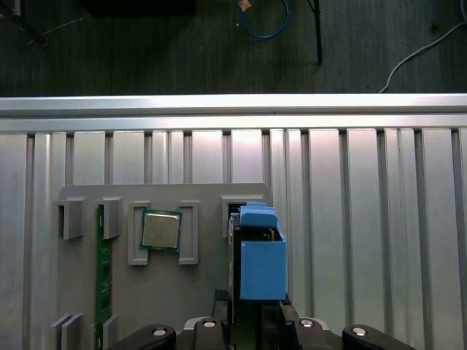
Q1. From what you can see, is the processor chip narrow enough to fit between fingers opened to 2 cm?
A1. nope

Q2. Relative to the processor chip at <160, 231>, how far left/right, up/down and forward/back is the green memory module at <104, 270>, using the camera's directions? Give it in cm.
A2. left 5.0 cm, down 3.4 cm and back 0.5 cm

